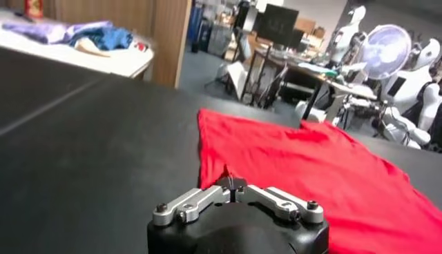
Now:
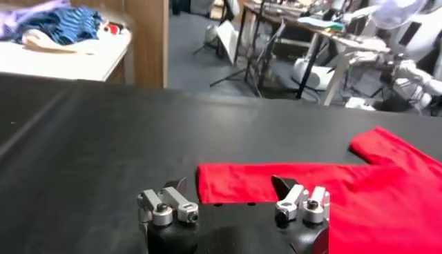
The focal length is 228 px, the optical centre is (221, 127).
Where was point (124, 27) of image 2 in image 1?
[149, 48]
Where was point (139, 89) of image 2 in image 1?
[154, 85]
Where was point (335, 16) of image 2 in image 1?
[334, 67]
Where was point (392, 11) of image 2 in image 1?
[378, 65]
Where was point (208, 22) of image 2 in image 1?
[221, 61]
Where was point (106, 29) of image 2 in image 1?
[135, 46]
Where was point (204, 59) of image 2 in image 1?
[213, 92]
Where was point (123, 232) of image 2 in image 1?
[132, 149]
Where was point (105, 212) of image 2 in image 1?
[122, 138]
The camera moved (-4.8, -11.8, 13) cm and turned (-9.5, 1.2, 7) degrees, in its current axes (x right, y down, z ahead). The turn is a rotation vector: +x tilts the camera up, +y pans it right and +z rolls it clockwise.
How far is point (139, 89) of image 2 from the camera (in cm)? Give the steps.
Match in image 1: (154, 85)
Lens distortion: small
With the camera's turn undone = (154, 85) rotated by (9.5, -1.2, -7) degrees = (139, 53)
Parallax in y = 53 − 89 = -36 px
Pixels from centre = 53 − 127 = -74 px
Depth = (focal length × move down − pixels from centre × move ahead) ÷ parallax = (228 × (-11.8) − (-74) × 13) ÷ (-36) = (-2690.4 − (-962)) ÷ (-36) = -1728.4 ÷ (-36) = 48.0 cm
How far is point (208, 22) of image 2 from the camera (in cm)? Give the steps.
Match in image 1: (221, 61)
Lens distortion: small
With the camera's turn undone = (221, 61) rotated by (9.5, -1.2, -7) degrees = (205, 18)
Parallax in y = 18 − 22 = -4 px, too small to triangulate
Depth by eye ≈ 499.8 cm
